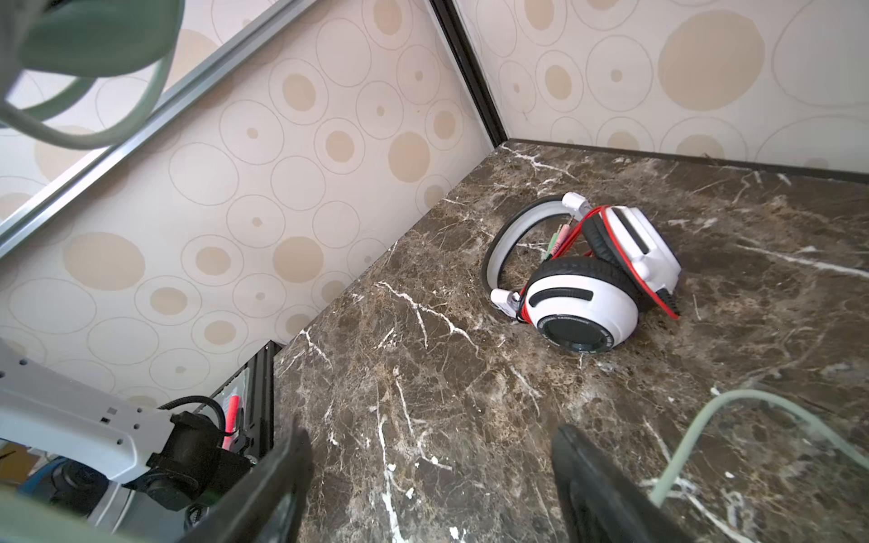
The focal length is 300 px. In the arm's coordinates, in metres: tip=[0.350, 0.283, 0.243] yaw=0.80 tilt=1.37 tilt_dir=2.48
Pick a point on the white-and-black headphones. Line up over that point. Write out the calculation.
White-and-black headphones: at (580, 295)
Spot straight below the gripper: below the picture
Offset right in the picture ≈ 0.071 m
Offset up in the picture ≈ 0.144 m
Picture right, in the arm's axes = (cos(yaw), sin(yaw)) = (cos(0.80), sin(0.80)) = (0.697, 0.717)
Picture up, in the arm's axes = (-sin(yaw), cos(yaw)) = (-0.717, 0.697)
Move = offset right * picture right + offset up * picture up = 0.071 * (0.697, 0.717) + 0.144 * (-0.717, 0.697) = (-0.054, 0.151) m
New position = tip + move = (0.350, 0.283) + (-0.054, 0.151) = (0.296, 0.434) m
Distance to move = sqrt((-0.054)^2 + 0.151^2) = 0.160 m
Already lined up (within 0.02 m)? 0.160 >= 0.02, so no
